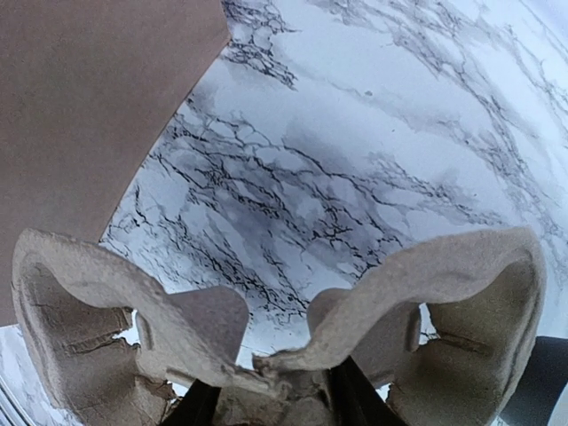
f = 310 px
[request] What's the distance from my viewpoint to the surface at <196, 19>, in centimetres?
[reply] approx. 16.7cm
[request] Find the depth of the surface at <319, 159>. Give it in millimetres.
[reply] approx. 205mm
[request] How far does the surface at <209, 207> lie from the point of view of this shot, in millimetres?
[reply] approx. 202mm
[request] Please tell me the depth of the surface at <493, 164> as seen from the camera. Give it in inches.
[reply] approx. 7.9in
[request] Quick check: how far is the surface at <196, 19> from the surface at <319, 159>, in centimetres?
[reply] approx. 12.6cm
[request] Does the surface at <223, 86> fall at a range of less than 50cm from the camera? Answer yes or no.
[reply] yes
